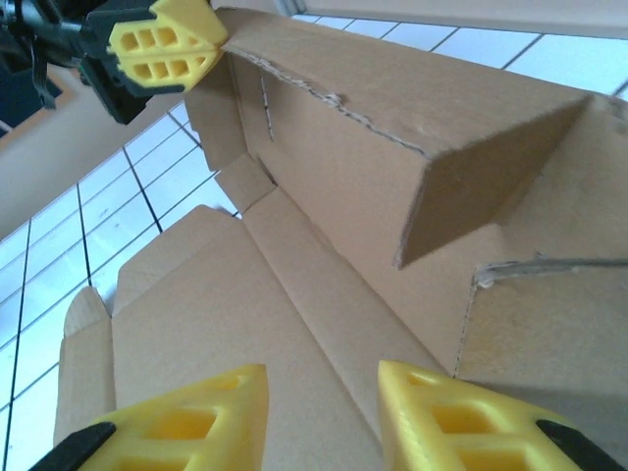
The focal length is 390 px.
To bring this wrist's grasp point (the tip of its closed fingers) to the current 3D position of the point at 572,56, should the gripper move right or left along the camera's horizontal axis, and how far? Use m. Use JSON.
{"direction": "right", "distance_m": 0.213}

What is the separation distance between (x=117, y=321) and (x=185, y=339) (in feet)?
0.33

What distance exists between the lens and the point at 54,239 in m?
0.56

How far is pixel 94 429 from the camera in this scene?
63 millimetres

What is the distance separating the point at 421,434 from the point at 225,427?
0.103 ft

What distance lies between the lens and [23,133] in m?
0.65

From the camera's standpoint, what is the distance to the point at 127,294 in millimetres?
387

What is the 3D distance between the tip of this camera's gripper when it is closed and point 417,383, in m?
0.02

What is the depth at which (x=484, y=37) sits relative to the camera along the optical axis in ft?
1.28

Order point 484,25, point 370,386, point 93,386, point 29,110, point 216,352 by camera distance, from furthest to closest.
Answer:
point 29,110
point 484,25
point 93,386
point 216,352
point 370,386

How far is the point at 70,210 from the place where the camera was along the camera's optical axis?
0.61 metres

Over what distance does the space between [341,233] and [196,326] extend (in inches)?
5.65

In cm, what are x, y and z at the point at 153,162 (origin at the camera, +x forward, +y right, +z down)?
(57.7, -24.0, -11.5)

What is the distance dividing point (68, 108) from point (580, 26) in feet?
2.40

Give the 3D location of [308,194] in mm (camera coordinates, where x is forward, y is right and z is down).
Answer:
(318, -4, -37)

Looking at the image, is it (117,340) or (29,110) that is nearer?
(117,340)

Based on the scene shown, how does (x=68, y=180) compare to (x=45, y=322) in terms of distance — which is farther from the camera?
(x=68, y=180)

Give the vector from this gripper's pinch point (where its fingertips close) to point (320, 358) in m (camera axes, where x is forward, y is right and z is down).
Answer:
(0.156, 0.002, 0.042)

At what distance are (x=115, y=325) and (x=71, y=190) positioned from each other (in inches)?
16.41

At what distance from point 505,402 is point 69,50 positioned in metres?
0.29

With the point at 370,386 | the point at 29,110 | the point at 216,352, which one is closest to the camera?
the point at 370,386

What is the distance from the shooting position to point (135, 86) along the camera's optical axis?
0.24 metres

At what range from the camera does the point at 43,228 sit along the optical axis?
61.4 centimetres

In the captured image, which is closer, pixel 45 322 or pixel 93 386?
pixel 93 386

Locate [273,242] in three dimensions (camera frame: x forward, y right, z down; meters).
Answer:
(0.341, -0.035, 0.003)

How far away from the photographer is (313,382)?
0.24 metres

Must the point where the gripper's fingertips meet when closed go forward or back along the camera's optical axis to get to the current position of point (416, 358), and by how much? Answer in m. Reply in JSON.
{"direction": "forward", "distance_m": 0.128}
